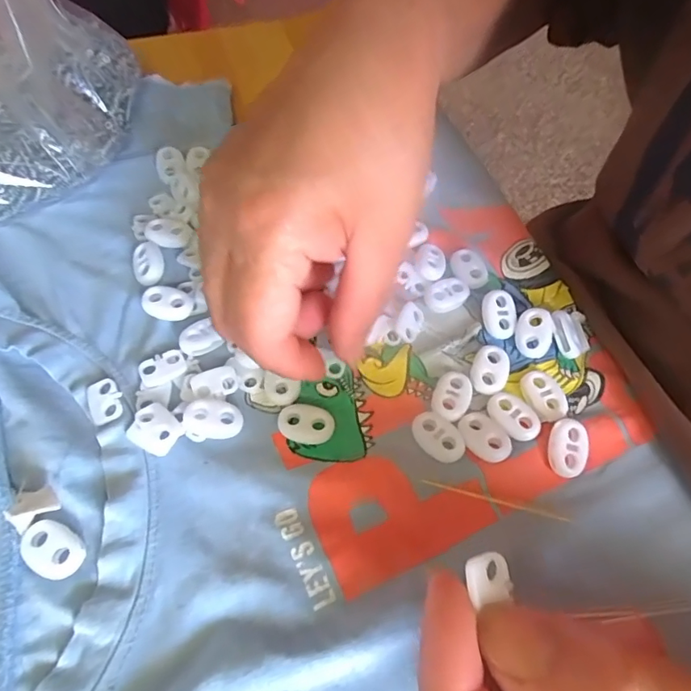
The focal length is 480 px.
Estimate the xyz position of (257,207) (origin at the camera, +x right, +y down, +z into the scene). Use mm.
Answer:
(-25, -40, 138)

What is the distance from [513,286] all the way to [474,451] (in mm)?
90

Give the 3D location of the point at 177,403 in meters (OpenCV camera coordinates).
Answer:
(-0.069, 0.024, 0.196)

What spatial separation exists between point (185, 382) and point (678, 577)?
0.649 ft

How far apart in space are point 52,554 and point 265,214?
0.442 feet

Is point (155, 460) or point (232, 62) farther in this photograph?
point (232, 62)

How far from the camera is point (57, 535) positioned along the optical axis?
6.55 inches

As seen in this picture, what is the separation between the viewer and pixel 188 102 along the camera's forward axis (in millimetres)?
286

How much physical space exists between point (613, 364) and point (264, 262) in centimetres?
16.3

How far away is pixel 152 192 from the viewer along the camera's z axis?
0.842 feet

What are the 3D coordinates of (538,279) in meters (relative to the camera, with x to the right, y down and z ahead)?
(0.094, -0.032, 0.234)

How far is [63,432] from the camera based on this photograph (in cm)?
18.4

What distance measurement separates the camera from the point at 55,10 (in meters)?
0.261

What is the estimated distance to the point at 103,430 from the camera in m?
0.186

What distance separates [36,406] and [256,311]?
0.347ft

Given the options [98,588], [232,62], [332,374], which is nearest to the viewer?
[98,588]

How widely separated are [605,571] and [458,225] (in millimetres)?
165

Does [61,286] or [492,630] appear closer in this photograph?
[492,630]

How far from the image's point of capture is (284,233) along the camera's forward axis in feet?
0.460

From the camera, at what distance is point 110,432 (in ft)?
0.610

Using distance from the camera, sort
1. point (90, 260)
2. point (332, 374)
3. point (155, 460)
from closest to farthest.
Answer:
point (155, 460) → point (332, 374) → point (90, 260)

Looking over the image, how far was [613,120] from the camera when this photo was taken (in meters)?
1.196
